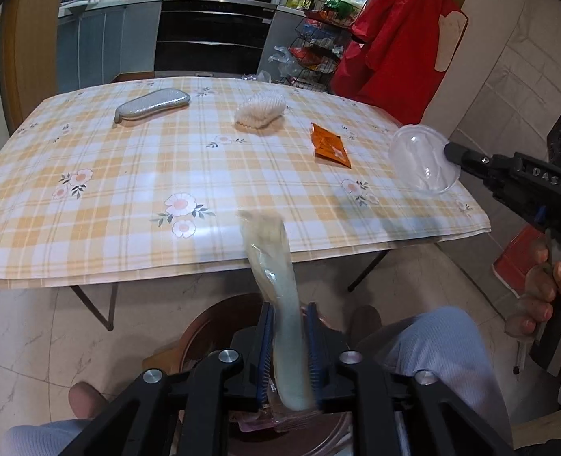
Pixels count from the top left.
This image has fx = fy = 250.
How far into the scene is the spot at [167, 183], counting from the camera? 30.0cm
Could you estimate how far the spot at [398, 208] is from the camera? 40.4cm
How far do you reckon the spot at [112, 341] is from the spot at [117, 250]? 53.1cm
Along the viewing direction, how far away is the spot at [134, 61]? 148.4cm
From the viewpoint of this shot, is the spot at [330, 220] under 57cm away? yep
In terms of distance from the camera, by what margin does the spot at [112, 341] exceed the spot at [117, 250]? 31.5cm
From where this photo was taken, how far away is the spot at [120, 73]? 151.7cm
